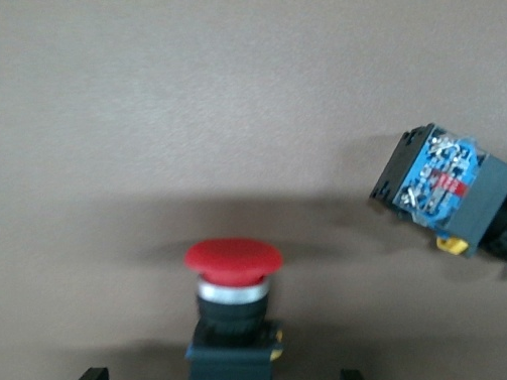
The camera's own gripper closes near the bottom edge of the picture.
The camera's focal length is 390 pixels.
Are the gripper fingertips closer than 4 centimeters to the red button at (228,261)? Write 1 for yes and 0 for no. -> 0
